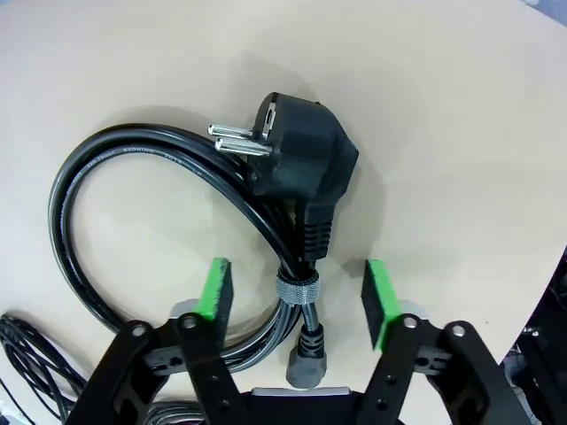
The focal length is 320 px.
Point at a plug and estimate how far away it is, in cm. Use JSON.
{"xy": [302, 155], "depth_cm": 10.4}
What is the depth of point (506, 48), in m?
0.10
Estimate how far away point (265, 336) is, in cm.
16.8
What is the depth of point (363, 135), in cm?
12.6
